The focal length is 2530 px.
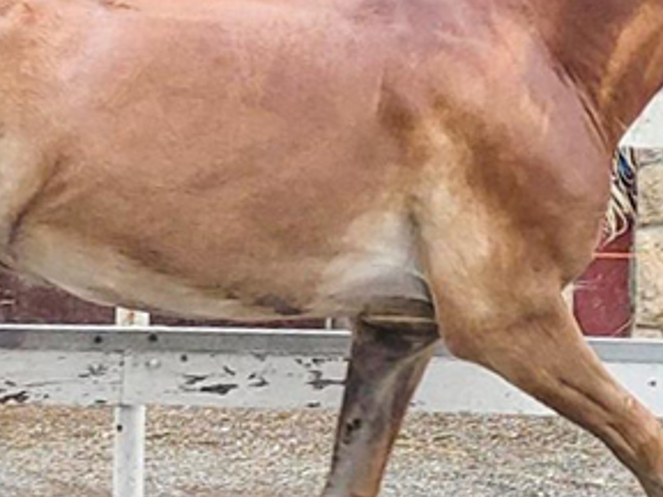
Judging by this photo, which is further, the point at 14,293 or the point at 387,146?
the point at 14,293

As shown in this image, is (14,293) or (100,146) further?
(14,293)

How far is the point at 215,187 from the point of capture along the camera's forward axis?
4358 mm

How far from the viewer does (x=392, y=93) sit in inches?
173

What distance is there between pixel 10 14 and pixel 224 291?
0.61 m

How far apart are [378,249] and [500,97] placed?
1.11ft

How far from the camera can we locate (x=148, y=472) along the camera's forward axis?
8247mm

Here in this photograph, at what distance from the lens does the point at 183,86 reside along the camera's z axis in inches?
172

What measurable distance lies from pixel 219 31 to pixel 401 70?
326 mm

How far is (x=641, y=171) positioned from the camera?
1020 cm

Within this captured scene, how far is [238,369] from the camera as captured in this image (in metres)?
4.99

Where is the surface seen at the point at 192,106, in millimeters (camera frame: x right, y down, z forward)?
(-241, -245, 4372)

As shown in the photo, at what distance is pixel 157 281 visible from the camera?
4.43 metres

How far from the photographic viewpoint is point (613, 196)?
4752mm

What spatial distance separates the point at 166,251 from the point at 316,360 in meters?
0.71

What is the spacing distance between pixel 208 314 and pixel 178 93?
436 mm

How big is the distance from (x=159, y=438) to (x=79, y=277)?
15.3 feet

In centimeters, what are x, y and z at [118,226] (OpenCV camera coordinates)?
(-37, -4, 436)

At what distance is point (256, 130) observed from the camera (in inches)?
172

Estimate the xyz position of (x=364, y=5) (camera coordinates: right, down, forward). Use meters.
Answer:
(0.06, -0.43, 4.51)

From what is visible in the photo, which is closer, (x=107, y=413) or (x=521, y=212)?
(x=521, y=212)
